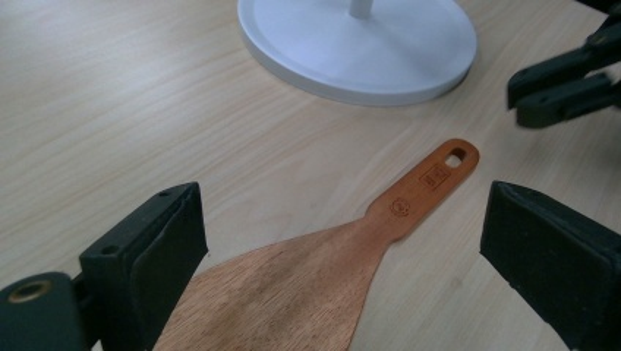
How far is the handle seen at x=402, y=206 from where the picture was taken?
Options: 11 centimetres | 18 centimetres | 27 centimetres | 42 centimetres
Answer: 18 centimetres
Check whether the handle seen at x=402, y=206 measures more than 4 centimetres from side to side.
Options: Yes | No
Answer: No
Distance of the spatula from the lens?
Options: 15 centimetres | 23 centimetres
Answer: 15 centimetres
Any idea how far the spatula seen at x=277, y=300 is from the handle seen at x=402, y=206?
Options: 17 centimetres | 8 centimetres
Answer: 8 centimetres
